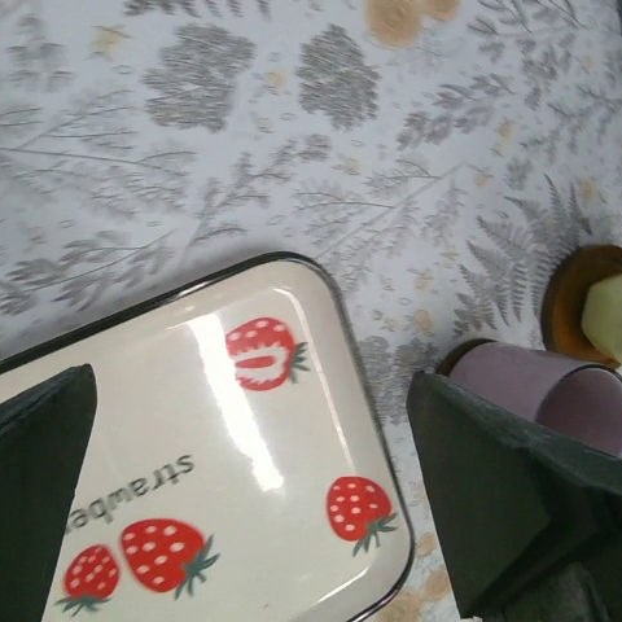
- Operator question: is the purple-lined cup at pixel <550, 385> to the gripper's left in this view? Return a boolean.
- false
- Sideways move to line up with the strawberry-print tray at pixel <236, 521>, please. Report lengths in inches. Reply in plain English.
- The lateral shift required before the jaws line up with the strawberry-print tray at pixel <236, 521> is 0.5 inches to the left.
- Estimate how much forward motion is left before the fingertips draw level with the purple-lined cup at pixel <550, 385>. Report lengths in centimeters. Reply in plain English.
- For the fingertips to be even with the purple-lined cup at pixel <550, 385>, the arm must advance 9.6 centimeters.
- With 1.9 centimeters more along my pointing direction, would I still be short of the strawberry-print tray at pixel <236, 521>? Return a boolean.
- true
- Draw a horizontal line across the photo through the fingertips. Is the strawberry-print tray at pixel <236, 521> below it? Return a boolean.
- True.
